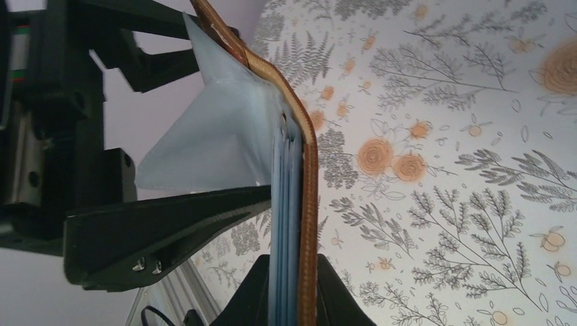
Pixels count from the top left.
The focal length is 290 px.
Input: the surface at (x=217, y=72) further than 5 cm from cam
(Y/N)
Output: Y
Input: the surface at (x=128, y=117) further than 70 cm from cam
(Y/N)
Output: N
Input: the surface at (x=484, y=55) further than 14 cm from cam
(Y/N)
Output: Y
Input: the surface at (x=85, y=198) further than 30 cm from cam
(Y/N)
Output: N
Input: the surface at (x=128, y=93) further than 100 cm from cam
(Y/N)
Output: N
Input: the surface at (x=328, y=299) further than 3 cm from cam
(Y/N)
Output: Y
